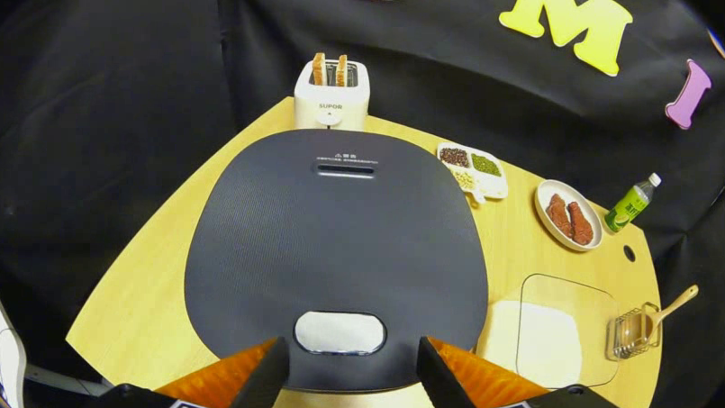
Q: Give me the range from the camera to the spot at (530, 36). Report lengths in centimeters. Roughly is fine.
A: Its depth is about 47 centimeters.
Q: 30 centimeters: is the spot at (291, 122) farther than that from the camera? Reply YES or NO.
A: YES.
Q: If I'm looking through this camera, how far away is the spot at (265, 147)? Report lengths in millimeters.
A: It's roughly 230 millimeters from the lens.
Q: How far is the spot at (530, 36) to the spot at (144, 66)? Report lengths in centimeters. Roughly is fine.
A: Approximately 90 centimeters.
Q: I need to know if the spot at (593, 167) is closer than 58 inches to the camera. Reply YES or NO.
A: YES.
